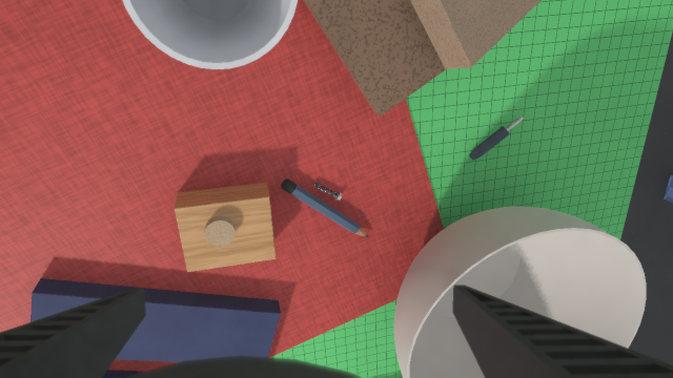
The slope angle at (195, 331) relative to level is 0°.
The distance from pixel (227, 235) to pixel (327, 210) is 8.6 centimeters.
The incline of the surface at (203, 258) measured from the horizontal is 0°.
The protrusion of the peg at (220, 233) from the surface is 0.8 centimeters.
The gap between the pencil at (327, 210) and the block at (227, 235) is 1.1 centimeters.
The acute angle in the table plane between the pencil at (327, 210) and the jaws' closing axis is 39°.
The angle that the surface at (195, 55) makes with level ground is 83°.
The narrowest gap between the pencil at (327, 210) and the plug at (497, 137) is 11.4 centimeters.
